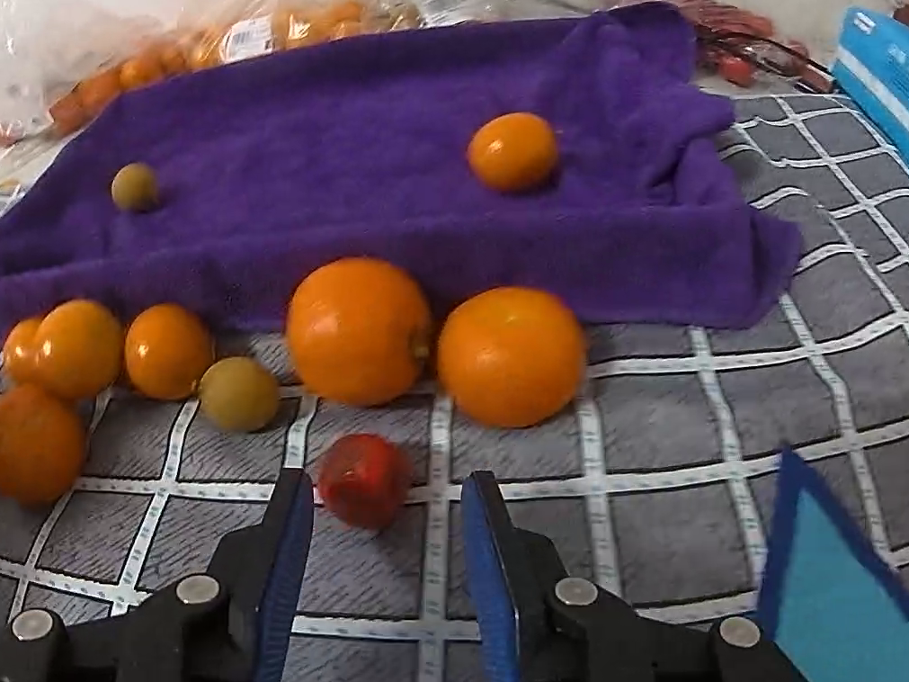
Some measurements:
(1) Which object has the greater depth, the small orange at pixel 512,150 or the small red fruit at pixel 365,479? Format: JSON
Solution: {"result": "small orange"}
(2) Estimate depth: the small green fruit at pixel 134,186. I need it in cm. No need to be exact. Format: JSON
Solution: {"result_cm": 25}
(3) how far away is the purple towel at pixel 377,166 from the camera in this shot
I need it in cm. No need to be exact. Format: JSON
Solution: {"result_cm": 25}
